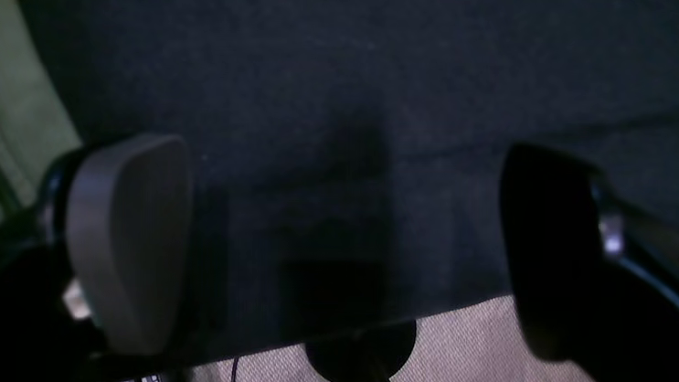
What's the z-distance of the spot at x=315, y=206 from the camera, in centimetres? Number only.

17.1

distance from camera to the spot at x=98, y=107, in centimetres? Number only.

16.0

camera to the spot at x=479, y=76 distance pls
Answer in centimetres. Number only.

17.9

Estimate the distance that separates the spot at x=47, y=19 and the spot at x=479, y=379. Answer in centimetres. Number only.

101.0

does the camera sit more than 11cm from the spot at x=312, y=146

yes

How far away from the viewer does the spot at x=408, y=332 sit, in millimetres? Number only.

927

